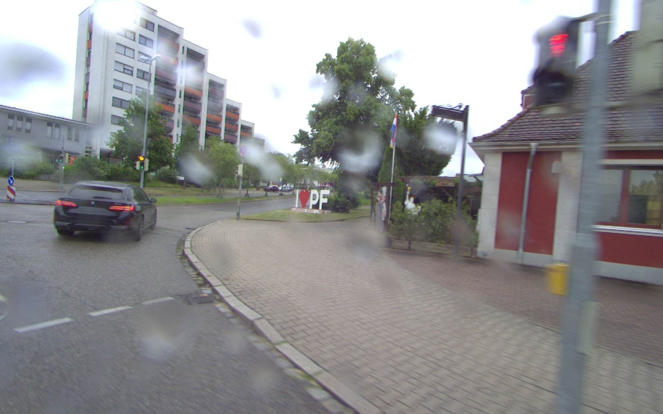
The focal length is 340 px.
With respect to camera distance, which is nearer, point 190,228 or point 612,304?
point 612,304

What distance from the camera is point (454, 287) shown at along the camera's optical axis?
6.51 m

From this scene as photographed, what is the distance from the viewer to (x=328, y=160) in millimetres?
32403

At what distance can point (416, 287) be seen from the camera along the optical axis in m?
6.39

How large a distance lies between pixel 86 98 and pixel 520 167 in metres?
65.7

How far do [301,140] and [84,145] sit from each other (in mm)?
39422

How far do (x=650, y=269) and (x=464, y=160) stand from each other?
502 cm

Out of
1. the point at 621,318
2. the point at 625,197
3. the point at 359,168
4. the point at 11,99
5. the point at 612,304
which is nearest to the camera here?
the point at 621,318

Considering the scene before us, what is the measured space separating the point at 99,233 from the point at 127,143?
3275cm

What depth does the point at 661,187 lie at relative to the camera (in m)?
8.55

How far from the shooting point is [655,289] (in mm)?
7624

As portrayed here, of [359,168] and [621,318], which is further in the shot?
[359,168]

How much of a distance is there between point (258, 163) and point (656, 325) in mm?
40048

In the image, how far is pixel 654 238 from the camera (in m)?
8.22

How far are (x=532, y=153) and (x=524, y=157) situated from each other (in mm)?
433

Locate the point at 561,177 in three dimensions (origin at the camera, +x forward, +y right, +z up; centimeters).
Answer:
(911, 611, 99)

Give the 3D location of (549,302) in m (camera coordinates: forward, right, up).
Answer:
(5.89, 3.74, -1.43)

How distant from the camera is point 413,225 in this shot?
35.1ft

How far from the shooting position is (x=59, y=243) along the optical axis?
8021 millimetres

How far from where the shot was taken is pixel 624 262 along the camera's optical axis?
27.7 ft

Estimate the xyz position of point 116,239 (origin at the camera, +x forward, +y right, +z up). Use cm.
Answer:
(834, -529, -54)

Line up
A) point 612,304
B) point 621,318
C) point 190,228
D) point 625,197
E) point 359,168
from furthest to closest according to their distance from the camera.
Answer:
point 359,168, point 190,228, point 625,197, point 612,304, point 621,318

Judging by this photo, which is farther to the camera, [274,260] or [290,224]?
[290,224]
